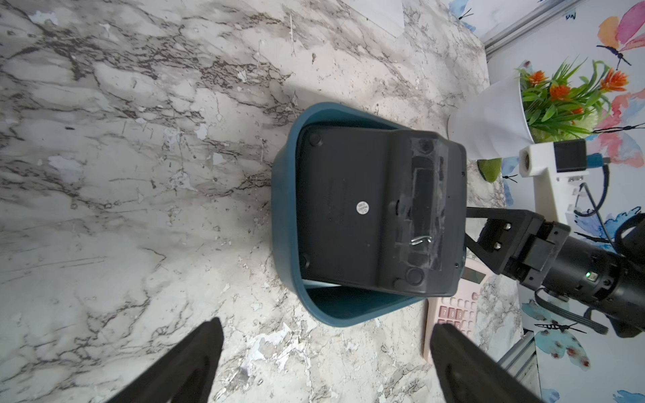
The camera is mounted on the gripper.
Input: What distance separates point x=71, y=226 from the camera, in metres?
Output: 0.137m
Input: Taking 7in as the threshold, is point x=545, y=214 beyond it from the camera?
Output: yes
